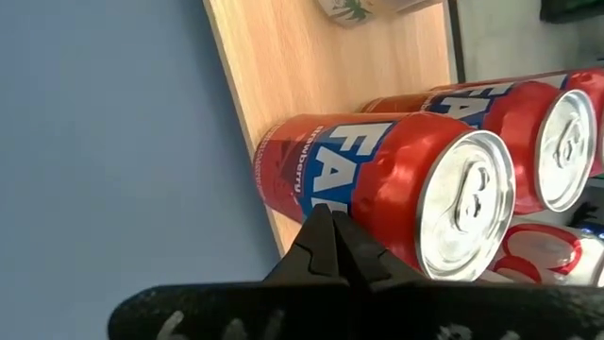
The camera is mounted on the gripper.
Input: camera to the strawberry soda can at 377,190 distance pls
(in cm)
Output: 9.7cm
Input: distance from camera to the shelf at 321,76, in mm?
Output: 201mm
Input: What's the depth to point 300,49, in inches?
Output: 7.6in
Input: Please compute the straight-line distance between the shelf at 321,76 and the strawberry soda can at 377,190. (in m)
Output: 0.125m
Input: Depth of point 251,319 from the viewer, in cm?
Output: 3.7cm
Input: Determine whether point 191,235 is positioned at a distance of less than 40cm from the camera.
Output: yes
